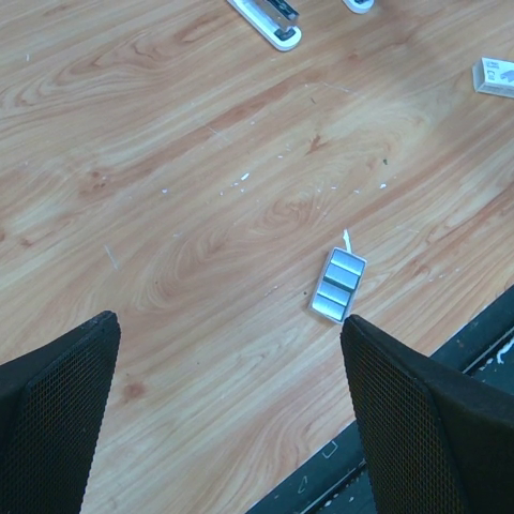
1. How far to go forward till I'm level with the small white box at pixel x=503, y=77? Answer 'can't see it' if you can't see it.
14 in
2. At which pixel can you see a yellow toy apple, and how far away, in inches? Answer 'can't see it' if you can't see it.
can't see it
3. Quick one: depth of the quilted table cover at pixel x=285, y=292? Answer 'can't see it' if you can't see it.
can't see it
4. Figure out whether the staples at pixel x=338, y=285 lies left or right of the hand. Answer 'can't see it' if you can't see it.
right
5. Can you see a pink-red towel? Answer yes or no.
no
